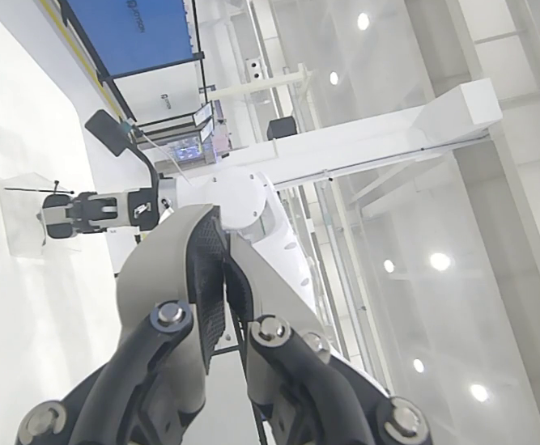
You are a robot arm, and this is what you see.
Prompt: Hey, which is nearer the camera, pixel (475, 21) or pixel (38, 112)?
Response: pixel (38, 112)

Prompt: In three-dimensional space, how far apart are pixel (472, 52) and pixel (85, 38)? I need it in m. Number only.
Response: 2.48

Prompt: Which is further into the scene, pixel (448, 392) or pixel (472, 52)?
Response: pixel (448, 392)

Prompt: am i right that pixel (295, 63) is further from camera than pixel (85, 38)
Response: yes

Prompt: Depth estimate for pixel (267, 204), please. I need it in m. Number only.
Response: 0.42

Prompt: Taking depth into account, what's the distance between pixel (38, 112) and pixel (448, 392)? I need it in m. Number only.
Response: 4.30

